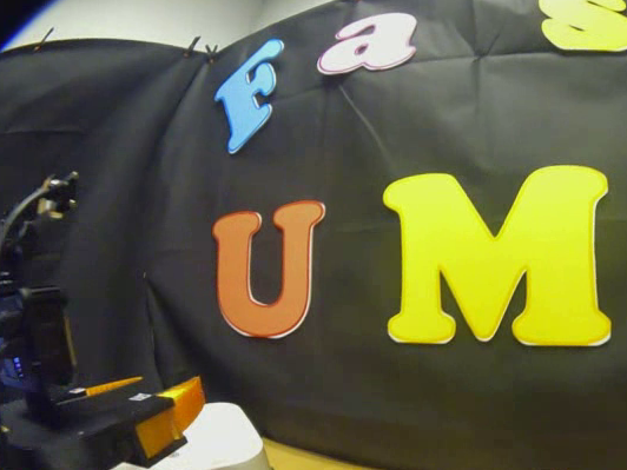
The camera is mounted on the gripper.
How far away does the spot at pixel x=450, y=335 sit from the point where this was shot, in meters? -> 0.543 m.
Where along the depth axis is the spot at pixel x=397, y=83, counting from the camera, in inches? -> It's about 28.1 in away.
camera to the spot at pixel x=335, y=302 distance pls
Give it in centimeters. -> It's about 68.5 cm away.
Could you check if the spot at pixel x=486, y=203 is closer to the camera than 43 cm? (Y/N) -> N.
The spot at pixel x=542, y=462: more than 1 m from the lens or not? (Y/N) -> N.
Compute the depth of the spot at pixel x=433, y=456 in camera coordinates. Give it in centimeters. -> Roughly 56.0 cm.
